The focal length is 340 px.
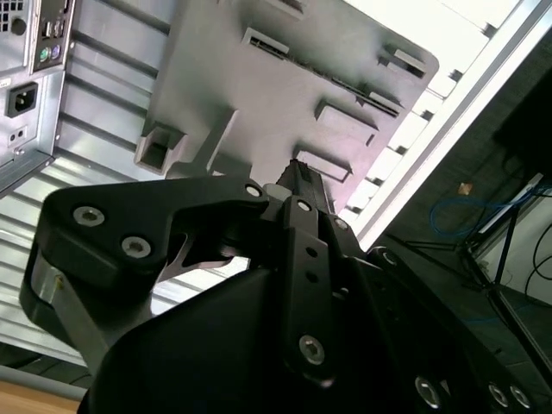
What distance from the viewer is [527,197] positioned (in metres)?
1.015

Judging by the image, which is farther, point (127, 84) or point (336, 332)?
point (127, 84)

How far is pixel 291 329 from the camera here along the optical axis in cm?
6.8

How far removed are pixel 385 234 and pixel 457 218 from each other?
11.28 inches

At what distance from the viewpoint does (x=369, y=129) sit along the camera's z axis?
0.307 meters

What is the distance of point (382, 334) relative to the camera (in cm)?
7.7

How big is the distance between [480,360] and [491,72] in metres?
0.291

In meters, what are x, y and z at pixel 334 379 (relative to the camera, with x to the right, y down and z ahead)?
(0.011, 0.033, 0.064)

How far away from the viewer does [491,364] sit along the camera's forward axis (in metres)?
0.089

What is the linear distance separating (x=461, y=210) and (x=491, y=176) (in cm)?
16.5

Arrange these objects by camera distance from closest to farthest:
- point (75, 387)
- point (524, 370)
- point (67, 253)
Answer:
point (67, 253) < point (75, 387) < point (524, 370)

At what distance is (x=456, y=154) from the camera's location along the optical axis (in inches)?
47.18

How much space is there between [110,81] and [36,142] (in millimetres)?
100

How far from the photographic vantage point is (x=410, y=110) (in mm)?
309

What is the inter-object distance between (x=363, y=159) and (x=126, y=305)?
0.293 meters

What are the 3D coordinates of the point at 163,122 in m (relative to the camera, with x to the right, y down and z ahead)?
(-0.106, -0.077, 0.323)

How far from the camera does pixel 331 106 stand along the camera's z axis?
298 millimetres

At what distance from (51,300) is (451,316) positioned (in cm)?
11.1

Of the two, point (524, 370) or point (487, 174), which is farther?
point (524, 370)

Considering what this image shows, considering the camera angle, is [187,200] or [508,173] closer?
[187,200]

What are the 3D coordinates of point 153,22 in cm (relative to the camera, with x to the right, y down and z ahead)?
(-10.2, -15.2, 28.4)

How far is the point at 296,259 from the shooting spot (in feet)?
0.296

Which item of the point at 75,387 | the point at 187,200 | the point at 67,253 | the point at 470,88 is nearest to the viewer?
the point at 67,253
